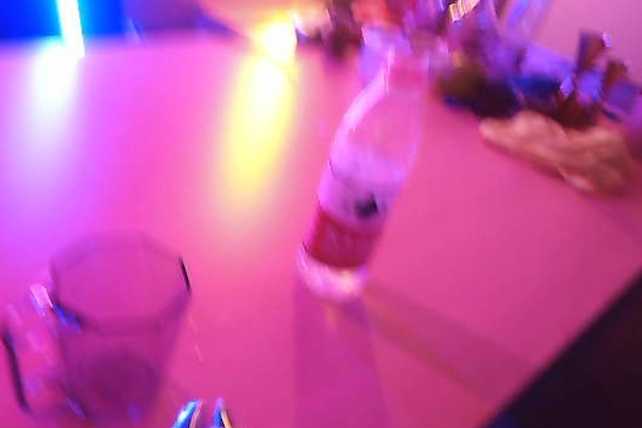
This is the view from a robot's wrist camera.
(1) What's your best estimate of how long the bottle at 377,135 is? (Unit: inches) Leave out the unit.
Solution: 8.7
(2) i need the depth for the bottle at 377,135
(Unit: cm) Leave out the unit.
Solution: 42.8
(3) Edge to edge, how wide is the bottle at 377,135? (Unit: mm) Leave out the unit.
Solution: 61
